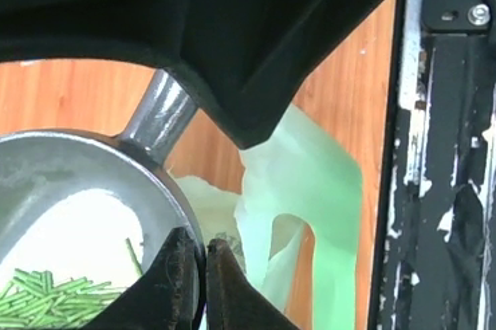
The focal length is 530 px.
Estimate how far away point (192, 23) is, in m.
0.097
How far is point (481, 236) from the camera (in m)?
0.340
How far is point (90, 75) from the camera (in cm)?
43.7
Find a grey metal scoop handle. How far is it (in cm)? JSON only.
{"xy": [164, 113], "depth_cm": 13.7}
